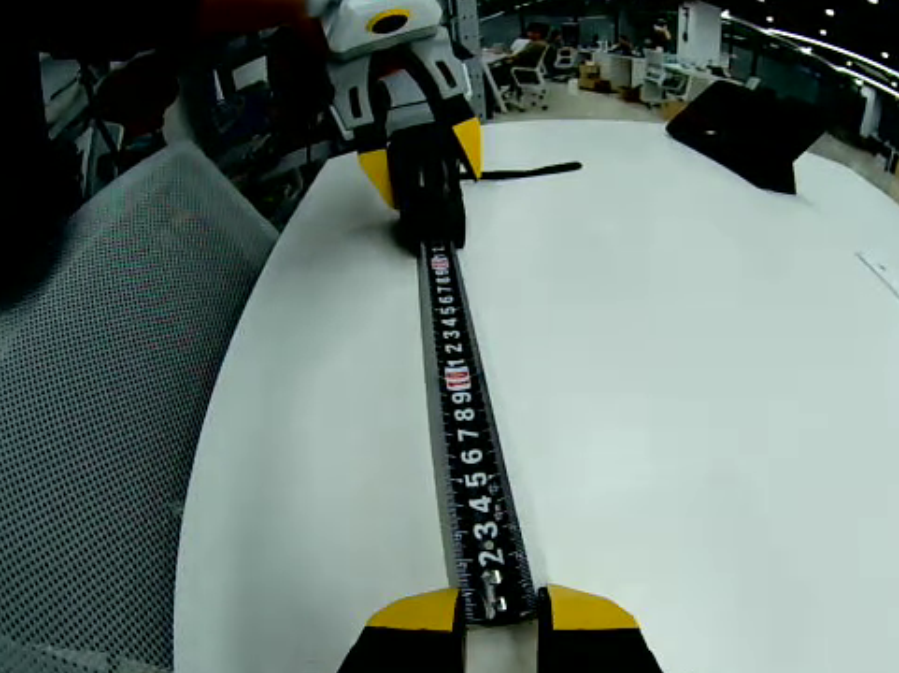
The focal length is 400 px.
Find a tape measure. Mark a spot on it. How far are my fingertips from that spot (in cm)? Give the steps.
Where the fingertips would meet: pixel (515, 573), depth: about 12.5 cm
Tape measure: pixel (496, 584), depth: about 11.6 cm
Ahead = object depth - fingertip depth = 11.6 - 12.5 = -0.9 cm
Right of the fingertips: about -0.7 cm
Down from the fingertips: about -0.1 cm
Total distance = sqrt(ahead^2 + right^2 + down^2) = sqrt((-0.9)^2 + (-0.7)^2 + (-0.1)^2) = 1.1 cm
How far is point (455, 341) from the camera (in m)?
0.193
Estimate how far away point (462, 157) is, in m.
0.257
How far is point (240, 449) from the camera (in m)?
0.168
